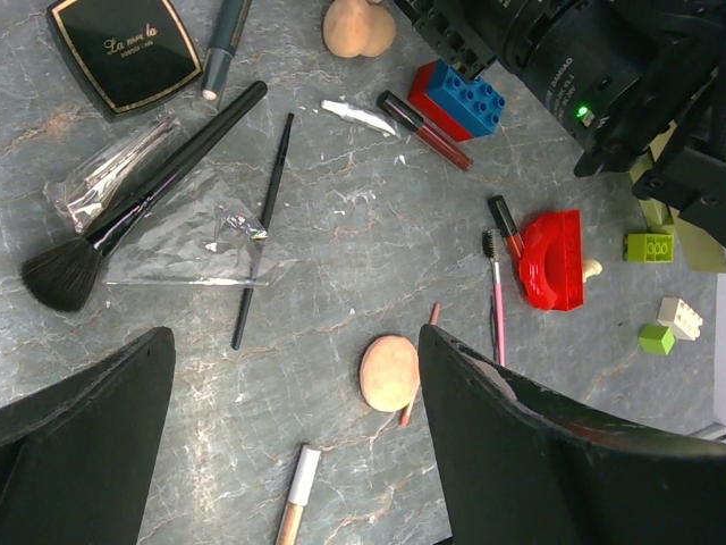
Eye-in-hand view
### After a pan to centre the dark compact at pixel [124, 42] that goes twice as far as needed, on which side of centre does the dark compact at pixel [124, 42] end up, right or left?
right

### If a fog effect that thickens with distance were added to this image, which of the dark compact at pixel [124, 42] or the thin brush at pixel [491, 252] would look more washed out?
the thin brush

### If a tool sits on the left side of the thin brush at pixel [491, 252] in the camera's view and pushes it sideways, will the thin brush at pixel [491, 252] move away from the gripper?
yes

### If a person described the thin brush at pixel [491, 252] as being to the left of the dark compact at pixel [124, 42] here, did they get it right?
no

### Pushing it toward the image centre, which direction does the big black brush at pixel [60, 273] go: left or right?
right

